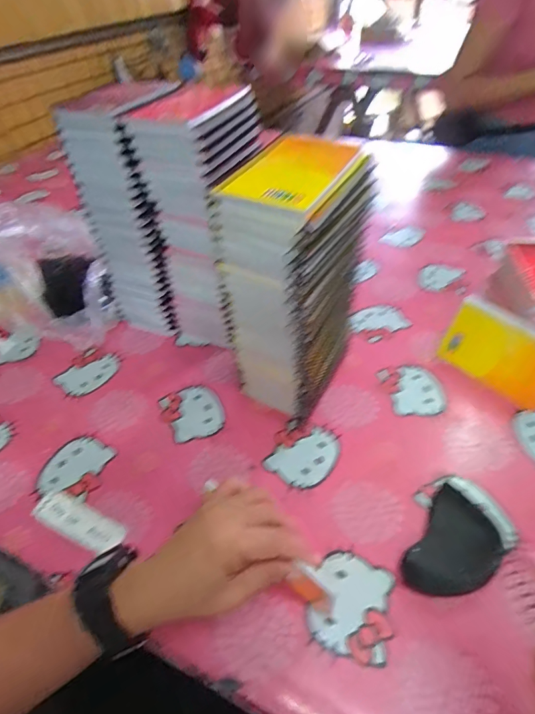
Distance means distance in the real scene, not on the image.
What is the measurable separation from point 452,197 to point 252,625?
2.890ft

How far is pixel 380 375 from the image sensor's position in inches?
20.53

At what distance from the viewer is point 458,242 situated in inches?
28.83

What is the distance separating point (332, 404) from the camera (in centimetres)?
48.9

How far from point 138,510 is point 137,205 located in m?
0.345

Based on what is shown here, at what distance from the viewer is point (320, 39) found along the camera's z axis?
2.181 meters

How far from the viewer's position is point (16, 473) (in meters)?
0.447

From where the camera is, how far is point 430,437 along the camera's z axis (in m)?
0.451

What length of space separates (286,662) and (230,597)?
10.8 cm

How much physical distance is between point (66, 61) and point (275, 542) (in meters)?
1.608

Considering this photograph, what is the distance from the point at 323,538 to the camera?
0.380 m

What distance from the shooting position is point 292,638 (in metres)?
0.330

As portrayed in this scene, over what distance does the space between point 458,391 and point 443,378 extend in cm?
2.6

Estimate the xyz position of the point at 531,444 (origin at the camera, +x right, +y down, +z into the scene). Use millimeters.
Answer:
(293, 97, 440)

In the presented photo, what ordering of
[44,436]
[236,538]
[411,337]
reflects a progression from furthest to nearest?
1. [411,337]
2. [44,436]
3. [236,538]

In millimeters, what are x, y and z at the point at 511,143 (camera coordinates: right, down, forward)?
(685, -598, 1122)

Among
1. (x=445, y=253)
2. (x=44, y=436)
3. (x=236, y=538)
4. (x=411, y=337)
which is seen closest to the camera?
(x=236, y=538)

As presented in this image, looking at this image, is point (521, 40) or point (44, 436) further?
point (521, 40)

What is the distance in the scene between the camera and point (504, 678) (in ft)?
0.991

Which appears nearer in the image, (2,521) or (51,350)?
(2,521)

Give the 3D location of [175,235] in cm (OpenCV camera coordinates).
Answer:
(-11.3, -14.9, 48.3)

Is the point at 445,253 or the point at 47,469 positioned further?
the point at 445,253

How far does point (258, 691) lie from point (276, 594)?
0.224ft
